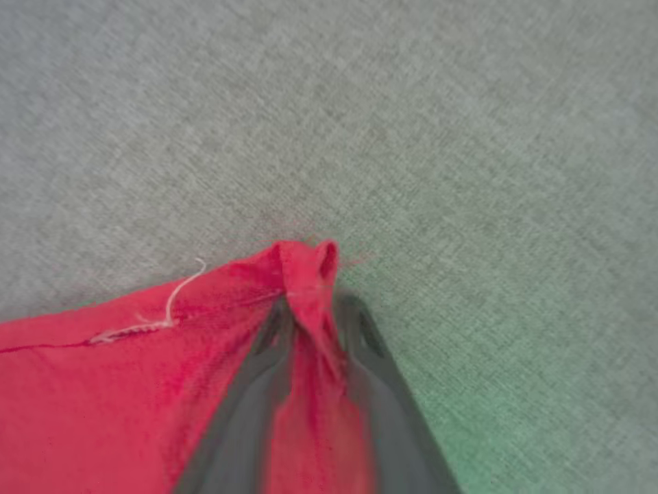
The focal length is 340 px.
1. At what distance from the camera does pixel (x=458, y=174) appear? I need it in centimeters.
8.6
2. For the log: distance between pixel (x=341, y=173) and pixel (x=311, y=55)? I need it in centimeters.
3.0
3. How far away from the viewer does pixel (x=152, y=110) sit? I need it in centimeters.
8.2
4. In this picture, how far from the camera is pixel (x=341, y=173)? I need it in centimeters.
8.5
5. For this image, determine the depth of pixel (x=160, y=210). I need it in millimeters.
84
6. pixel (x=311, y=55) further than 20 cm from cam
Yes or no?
no
